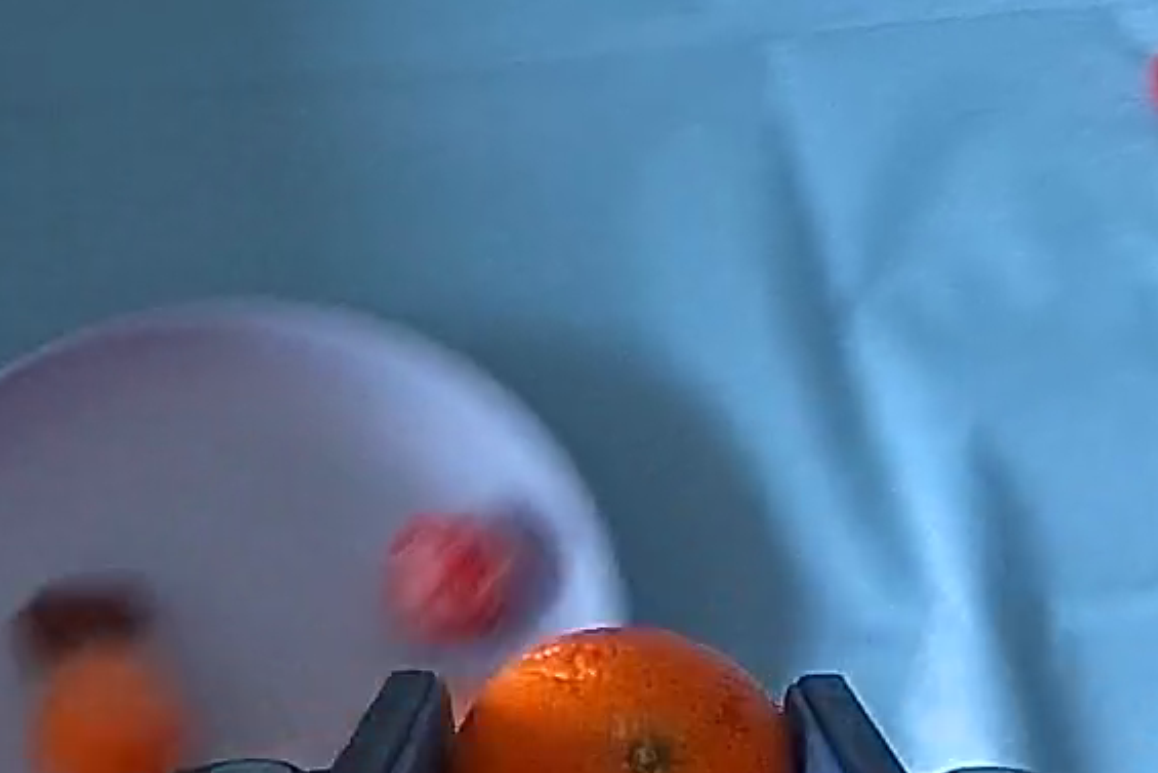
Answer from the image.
**Question:** Listing the small orange fruit at column 103, row 730 and the red fruit at column 458, row 571 by position from left to right, someone accidentally reversed the order. Which ended up first, the red fruit at column 458, row 571 or the small orange fruit at column 103, row 730?
**Answer:** the red fruit

**Question:** Which side should I shove the white plate at column 181, row 448 from, right or left, so it slides out of the frame across the more distant side edge?
**Answer:** left

**Question:** If a person described the red fruit at column 458, row 571 as being to the left of the small orange fruit at column 103, row 730 here, did they make an error?
**Answer:** yes

